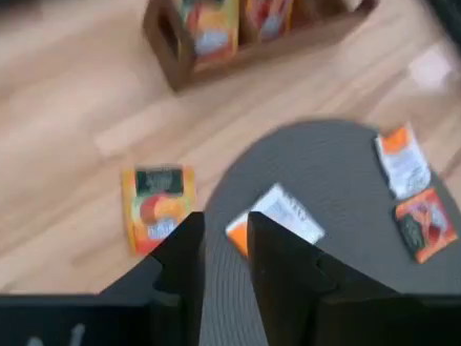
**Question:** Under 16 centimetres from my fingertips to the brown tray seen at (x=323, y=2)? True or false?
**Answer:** False

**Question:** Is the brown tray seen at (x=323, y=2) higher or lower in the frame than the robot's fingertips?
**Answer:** Higher

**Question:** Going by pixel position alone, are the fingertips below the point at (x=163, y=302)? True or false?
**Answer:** False

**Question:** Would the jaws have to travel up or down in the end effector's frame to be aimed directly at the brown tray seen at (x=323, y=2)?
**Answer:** Up

